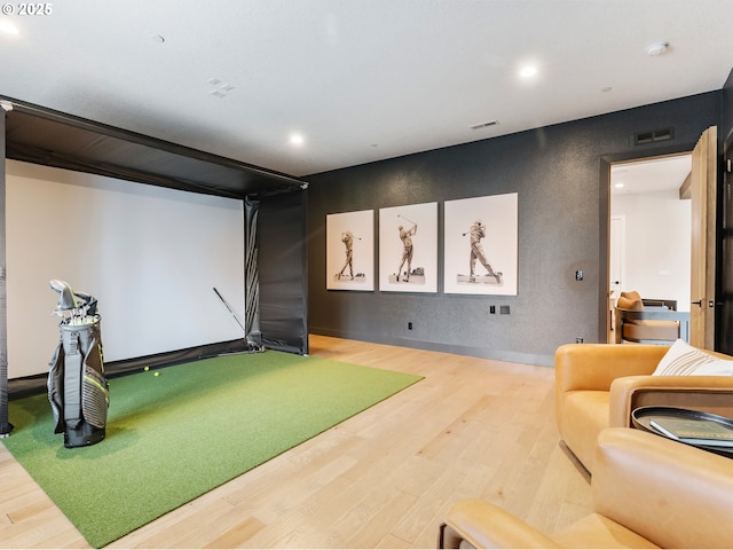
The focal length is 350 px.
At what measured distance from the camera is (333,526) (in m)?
1.71

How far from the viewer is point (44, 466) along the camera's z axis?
7.32ft

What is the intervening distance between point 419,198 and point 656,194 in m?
5.96

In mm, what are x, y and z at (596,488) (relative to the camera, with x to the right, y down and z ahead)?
(760, 707, 1166)

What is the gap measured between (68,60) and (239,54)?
1.43 metres

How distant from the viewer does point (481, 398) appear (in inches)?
135

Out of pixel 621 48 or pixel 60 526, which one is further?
pixel 621 48

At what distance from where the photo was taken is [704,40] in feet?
9.08

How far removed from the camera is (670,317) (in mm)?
5012

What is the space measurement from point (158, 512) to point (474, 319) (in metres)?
4.23

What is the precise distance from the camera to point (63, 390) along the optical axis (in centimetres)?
250

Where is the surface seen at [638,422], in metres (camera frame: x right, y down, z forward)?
(1.12, 0.61, 1.46)

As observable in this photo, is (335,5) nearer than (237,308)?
Yes

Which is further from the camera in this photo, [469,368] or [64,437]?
[469,368]

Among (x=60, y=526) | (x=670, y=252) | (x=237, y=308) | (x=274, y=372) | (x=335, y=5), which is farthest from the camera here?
(x=670, y=252)

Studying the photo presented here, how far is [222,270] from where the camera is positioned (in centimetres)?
566

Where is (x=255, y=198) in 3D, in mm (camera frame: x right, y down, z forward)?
(-1826, -1259, 5824)

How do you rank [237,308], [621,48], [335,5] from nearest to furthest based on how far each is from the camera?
[335,5], [621,48], [237,308]

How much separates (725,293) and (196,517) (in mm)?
4519

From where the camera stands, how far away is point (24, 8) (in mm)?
2357

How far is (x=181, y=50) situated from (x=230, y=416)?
303 cm

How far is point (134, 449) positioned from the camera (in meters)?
2.44

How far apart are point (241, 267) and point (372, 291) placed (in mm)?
2262
